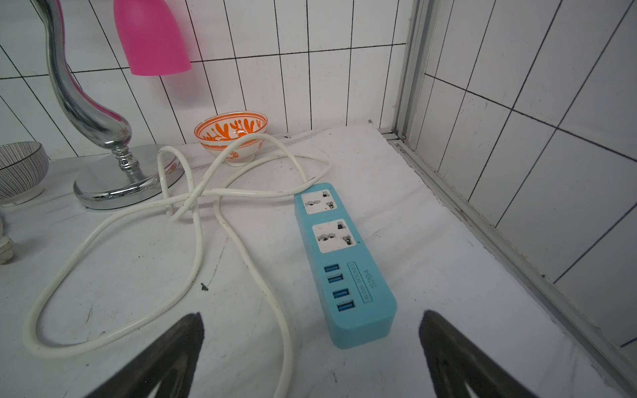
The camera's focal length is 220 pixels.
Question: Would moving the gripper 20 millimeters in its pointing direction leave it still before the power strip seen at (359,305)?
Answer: yes

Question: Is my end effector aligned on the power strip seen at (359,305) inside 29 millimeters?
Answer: no

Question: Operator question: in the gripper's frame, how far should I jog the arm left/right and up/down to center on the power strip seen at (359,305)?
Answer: 35 millimeters right, then 47 millimeters down

